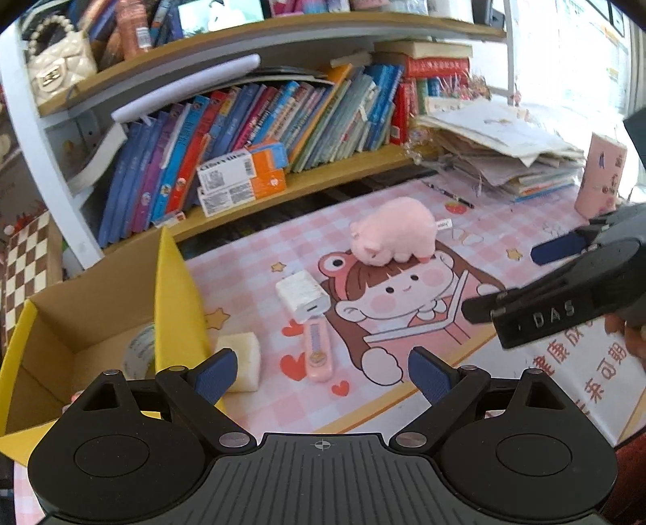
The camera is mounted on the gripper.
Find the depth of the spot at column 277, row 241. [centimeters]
~45.1cm.

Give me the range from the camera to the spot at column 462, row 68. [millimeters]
~543mm.

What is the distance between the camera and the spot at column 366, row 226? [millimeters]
~345mm.

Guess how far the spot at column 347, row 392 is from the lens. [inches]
~10.1in.

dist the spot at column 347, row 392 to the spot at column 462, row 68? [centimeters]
~74.9cm.

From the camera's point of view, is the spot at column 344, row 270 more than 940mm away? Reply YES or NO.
NO.

